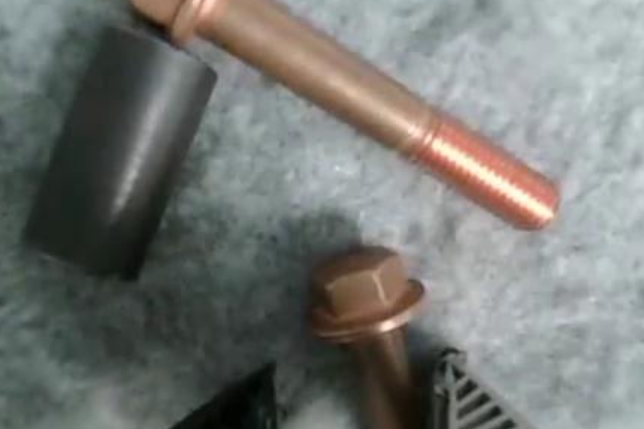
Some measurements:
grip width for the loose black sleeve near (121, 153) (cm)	2
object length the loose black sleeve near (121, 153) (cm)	3
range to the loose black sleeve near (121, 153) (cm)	10
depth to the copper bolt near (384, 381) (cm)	11
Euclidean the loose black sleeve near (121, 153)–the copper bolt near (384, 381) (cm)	5
